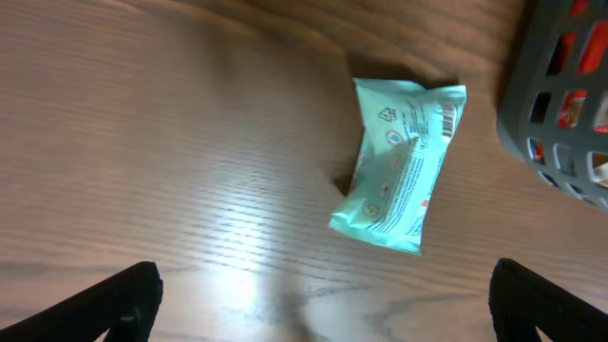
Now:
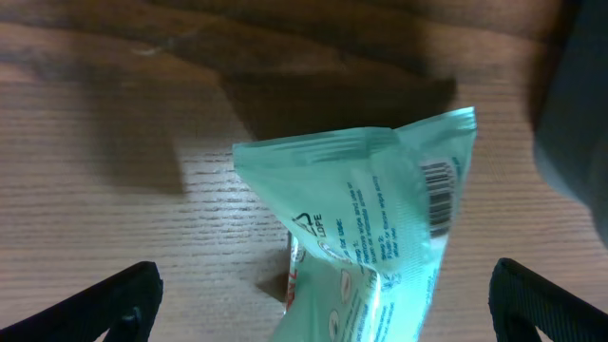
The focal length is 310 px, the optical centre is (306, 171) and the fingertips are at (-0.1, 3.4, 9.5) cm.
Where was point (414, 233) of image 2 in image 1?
[436, 127]
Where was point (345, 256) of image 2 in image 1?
[402, 133]
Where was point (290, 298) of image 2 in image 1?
[351, 189]
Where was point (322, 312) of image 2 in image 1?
[376, 184]
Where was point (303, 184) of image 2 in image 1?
[388, 98]
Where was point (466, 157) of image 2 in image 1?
[460, 108]
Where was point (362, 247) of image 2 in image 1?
[413, 125]
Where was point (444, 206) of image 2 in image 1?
[449, 123]
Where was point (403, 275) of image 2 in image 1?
[429, 145]
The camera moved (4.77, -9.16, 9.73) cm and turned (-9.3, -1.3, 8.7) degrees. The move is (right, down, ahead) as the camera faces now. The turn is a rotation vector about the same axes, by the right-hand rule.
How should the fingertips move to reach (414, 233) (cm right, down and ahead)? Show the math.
In image 1: (436, 127)
Lens distortion: small
Corrected for the turn = (436, 127) rotated by (9.3, 1.3, -8.7) degrees = (438, 52)
Parallax in y = 52 - 233 = -181 px
Pixels from centre = 52 - 171 = -119 px
Depth = (focal length * move down - pixels from centre * move ahead) / parallax = (310 * (-9.16) - (-119) * 9.73) / (-181) = (-2839.6 - (-1157.87)) / (-181) = -1681.73 / (-181) = 9.3 cm
Right of the camera = (x - centre x) * depth / focal length = (414 - 306) * 9.3 / 310 = 3.2 cm
Down from the camera = (y - centre y) * depth / focal length = (233 - 171) * 9.3 / 310 = 1.9 cm
From the fingertips = (right, down, depth) - fingertips = (3.2, 1.9, 9.3) - (-0.1, 3.4, 9.5) = (3.3, -1.5, -0.2) cm
If I closed now, would that point be between the fingertips? maybe
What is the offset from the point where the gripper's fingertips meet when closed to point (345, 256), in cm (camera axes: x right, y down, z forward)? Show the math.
In image 1: (402, 133)
Lens distortion: small
Corrected for the turn = (402, 133) rotated by (9.3, 1.3, -8.7) degrees = (402, 65)
Parallax in y = 65 - 256 = -191 px
Pixels from centre = 65 - 171 = -106 px
Depth = (focal length * move down - pixels from centre * move ahead) / parallax = (310 * (-9.16) - (-106) * 9.73) / (-191) = (-2839.6 - (-1031.38)) / (-191) = -1808.22 / (-191) = 9.5 cm
Right of the camera = (x - centre x) * depth / focal length = (345 - 306) * 9.5 / 310 = 1.2 cm
Down from the camera = (y - centre y) * depth / focal length = (256 - 171) * 9.5 / 310 = 2.6 cm
From the fingertips = (right, down, depth) - fingertips = (1.2, 2.6, 9.5) - (-0.1, 3.4, 9.5) = (1.3, -0.8, 0.0) cm
If I closed now, would that point be between the fingertips? yes
